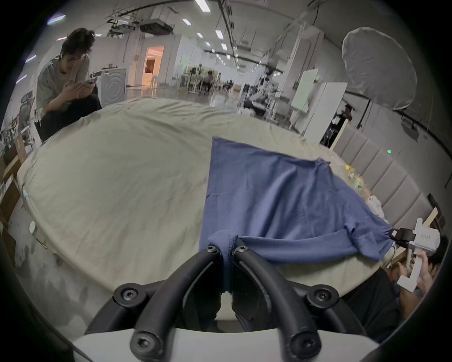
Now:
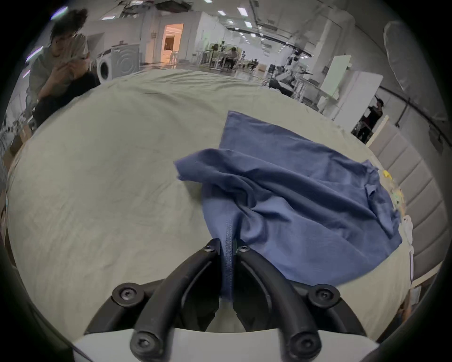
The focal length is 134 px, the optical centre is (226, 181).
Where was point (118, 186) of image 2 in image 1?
[165, 173]
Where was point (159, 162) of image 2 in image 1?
[183, 163]
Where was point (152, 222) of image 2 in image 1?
[187, 184]
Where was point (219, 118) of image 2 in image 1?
[208, 141]
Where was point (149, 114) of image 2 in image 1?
[166, 139]
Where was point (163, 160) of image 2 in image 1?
[185, 162]
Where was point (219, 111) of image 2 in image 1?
[207, 137]
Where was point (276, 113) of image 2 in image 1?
[243, 135]
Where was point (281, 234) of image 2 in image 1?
[243, 188]
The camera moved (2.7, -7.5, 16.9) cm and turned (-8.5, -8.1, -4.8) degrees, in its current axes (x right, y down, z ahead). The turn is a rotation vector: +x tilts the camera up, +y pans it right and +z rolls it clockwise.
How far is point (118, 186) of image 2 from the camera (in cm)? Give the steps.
In image 1: (165, 173)
Lens distortion: too large to triangulate
Estimated depth ≈ 11.5 cm
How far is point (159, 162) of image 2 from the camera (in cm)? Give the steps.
In image 1: (183, 163)
Lens distortion: too large to triangulate
Estimated depth ≈ 14.6 cm
